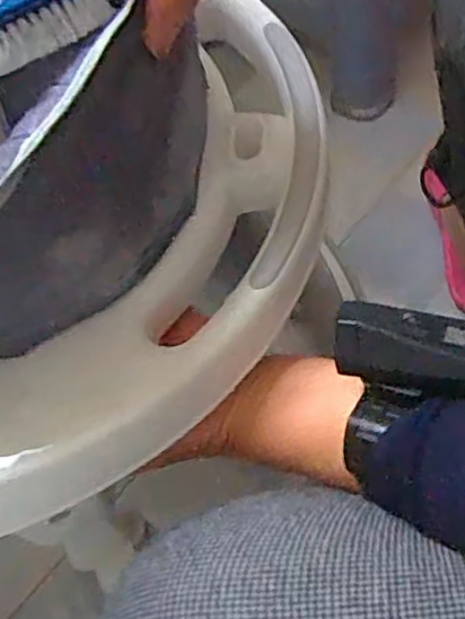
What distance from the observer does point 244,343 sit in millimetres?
393

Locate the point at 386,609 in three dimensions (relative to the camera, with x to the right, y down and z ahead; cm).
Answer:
(6.5, 12.6, 29.3)

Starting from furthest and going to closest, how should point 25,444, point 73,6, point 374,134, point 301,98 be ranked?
point 374,134
point 301,98
point 25,444
point 73,6

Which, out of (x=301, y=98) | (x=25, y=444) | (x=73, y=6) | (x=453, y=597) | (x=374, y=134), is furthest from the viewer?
(x=374, y=134)

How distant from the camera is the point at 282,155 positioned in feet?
1.476

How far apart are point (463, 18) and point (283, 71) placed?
0.587ft

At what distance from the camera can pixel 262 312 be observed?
0.394 metres

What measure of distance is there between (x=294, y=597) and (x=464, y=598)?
0.073 meters

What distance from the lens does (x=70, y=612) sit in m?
0.791

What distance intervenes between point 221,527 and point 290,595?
5.1 centimetres

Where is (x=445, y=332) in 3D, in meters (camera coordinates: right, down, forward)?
(0.099, 0.011, 0.330)

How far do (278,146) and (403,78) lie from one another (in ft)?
2.259

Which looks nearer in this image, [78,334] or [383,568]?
[383,568]

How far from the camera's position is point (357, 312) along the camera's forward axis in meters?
0.339

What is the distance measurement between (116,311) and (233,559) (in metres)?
0.153

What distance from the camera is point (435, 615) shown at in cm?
29.2

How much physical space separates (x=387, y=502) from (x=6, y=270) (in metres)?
0.212

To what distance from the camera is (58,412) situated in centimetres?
37.8

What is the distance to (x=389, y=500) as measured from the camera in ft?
1.135

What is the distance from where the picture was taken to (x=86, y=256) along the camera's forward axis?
36.5 centimetres

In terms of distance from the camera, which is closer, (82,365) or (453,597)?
(453,597)

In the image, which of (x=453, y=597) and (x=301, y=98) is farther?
(x=301, y=98)

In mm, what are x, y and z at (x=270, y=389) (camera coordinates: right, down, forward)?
(22, 47, 414)
